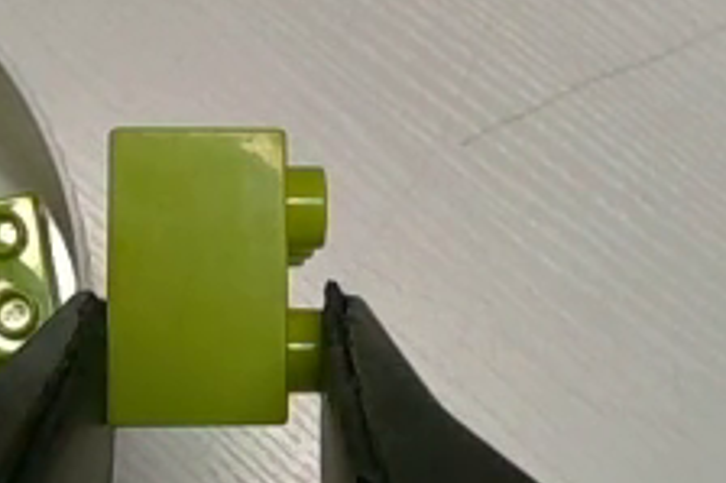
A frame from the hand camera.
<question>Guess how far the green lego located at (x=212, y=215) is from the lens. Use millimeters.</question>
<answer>about 134 mm</answer>
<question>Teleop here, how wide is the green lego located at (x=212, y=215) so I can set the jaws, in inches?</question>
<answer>about 0.7 in</answer>
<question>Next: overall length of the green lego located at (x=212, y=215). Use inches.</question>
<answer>about 1.2 in</answer>
